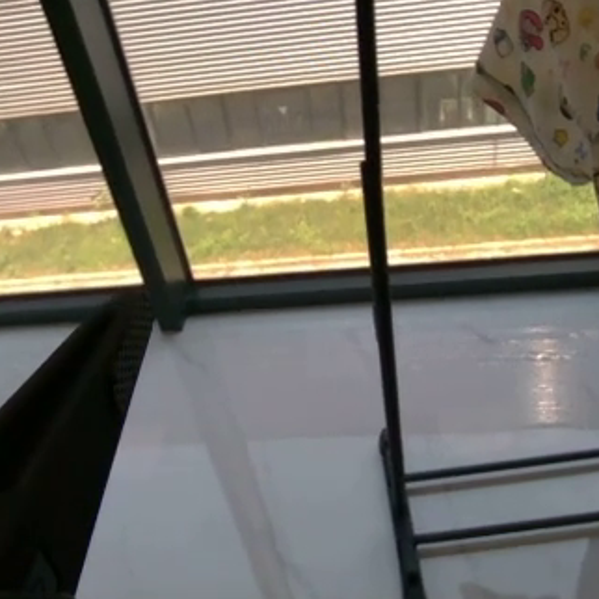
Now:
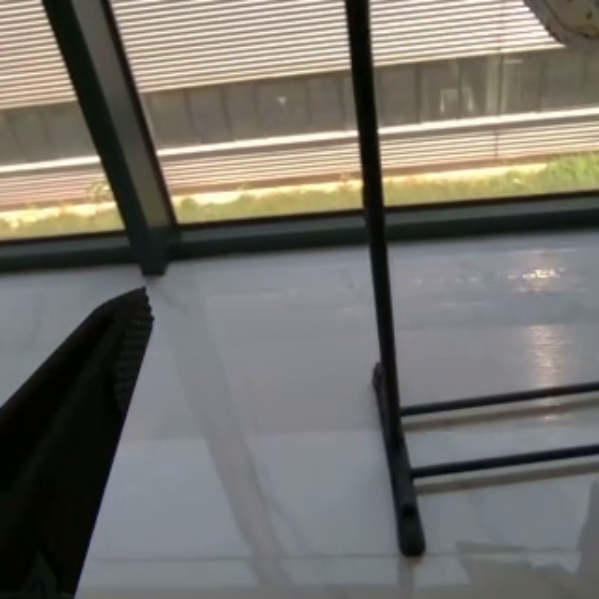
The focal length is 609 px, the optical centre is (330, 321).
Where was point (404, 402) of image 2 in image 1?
[408, 469]
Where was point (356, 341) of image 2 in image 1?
[362, 404]
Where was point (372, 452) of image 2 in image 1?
[379, 519]
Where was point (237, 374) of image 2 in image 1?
[259, 442]
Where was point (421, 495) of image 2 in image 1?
[423, 559]
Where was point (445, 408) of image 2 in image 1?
[440, 479]
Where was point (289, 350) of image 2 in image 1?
[304, 419]
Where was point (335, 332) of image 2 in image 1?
[344, 400]
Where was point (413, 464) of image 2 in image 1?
[417, 530]
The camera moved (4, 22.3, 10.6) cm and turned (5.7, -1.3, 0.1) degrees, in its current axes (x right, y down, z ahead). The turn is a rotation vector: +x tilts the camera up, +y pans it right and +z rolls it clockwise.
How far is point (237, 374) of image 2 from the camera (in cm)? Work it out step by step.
In image 1: (259, 442)
Lens distortion: small
Corrected for the turn = (259, 442) rotated by (-5.7, 1.3, -0.1) degrees = (272, 506)
Disparity in y = 506 - 374 = 132 px
Pixels from centre = 506 - 321 = 185 px
Depth = (focal length · move down - pixels from centre · move ahead) / disparity = (609 · 22.3 - 185 · 10.6) / 132 = (13580.7 - 1961) / 132 = 11619.7 / 132 = 88.0 cm
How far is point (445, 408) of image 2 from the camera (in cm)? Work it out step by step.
In image 1: (440, 479)
Lens distortion: small
Corrected for the turn = (440, 479) rotated by (-5.7, 1.3, -0.1) degrees = (458, 546)
Disparity in y = 546 - 408 = 138 px
Pixels from centre = 546 - 321 = 225 px
Depth = (focal length · move down - pixels from centre · move ahead) / disparity = (609 · 22.3 - 225 · 10.6) / 138 = (13580.7 - 2385) / 138 = 11195.7 / 138 = 81.1 cm
